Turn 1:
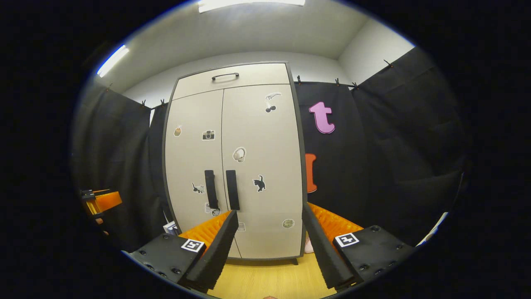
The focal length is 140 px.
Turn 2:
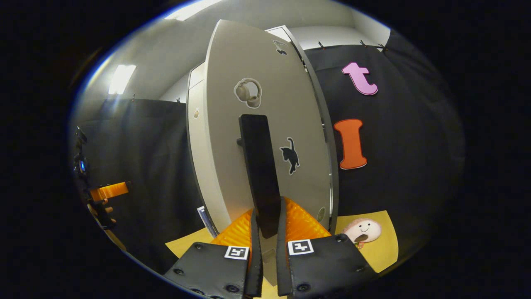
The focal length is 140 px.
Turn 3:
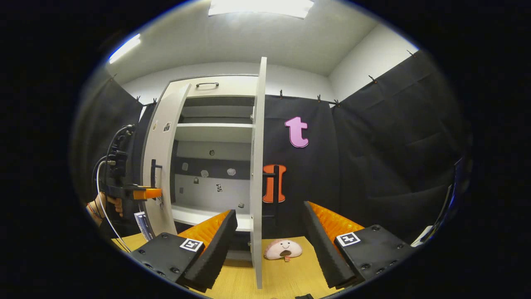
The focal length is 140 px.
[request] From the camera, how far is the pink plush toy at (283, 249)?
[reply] 546 mm
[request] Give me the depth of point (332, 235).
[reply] 73 mm
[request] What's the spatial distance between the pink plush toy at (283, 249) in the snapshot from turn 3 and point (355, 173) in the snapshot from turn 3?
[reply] 793 mm
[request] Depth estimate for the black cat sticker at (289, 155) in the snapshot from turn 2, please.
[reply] 185 mm
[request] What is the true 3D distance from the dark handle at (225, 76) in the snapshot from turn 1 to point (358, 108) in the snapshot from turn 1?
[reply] 1067 mm
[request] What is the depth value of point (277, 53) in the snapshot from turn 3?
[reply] 1529 mm
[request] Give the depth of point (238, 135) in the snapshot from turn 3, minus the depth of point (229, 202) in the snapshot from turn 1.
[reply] 220 mm
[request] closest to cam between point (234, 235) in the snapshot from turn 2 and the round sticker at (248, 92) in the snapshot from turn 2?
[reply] Point (234, 235) in the snapshot from turn 2
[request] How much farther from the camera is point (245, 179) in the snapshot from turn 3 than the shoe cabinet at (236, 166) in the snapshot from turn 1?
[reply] 340 mm
